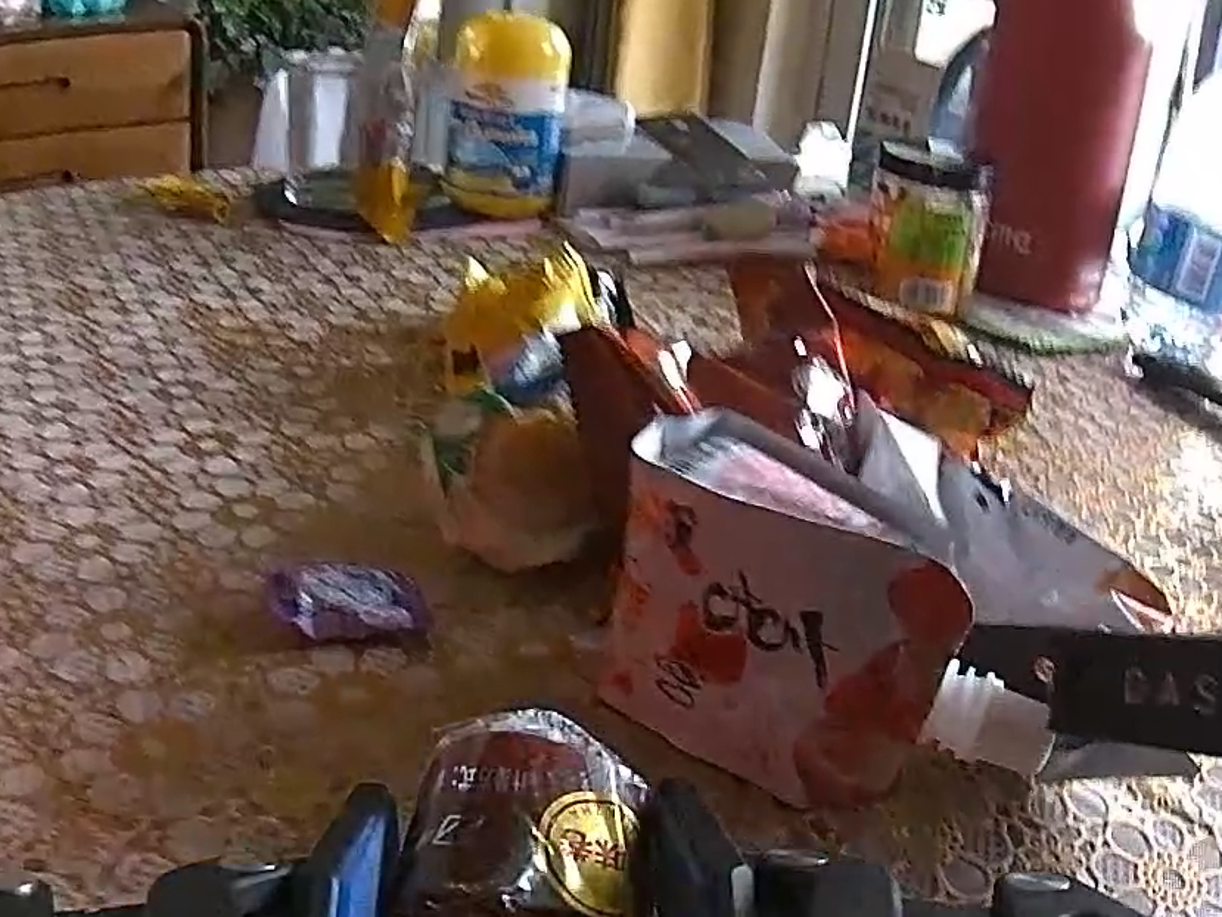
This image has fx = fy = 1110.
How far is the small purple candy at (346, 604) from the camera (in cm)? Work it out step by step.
Physical size ≈ 3.9 cm
Edges: (270, 604), (425, 604)
Size in the image = 425 − 270 = 155 px
Distance = focal length × physical size / size in the image = 1110 × 3.9 / 155 = 27.9 cm
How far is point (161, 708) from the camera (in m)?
0.241
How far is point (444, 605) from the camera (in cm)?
28.5
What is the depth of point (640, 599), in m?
0.232
